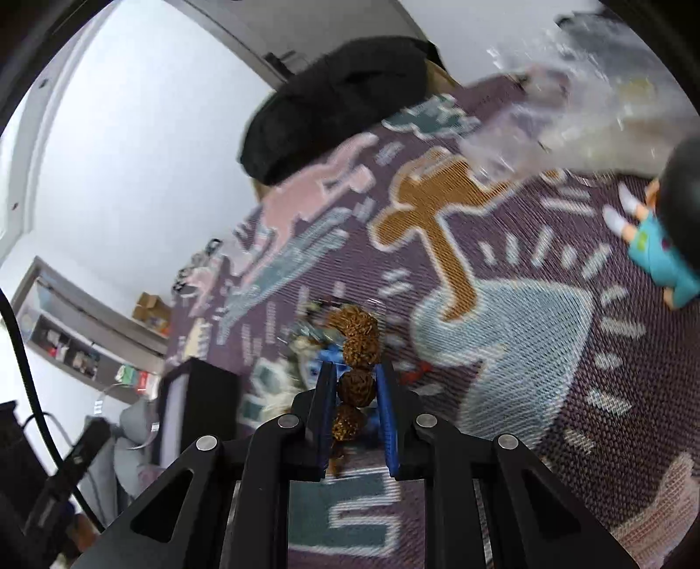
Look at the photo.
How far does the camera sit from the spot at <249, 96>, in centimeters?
About 110.0 centimeters.

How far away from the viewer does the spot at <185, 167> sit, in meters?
About 1.328 meters.

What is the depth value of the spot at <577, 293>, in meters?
About 0.112 meters.

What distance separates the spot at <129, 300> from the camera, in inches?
About 80.8 inches.

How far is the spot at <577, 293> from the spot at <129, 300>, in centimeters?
About 310.3 centimeters.

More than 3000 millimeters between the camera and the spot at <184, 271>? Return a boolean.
False

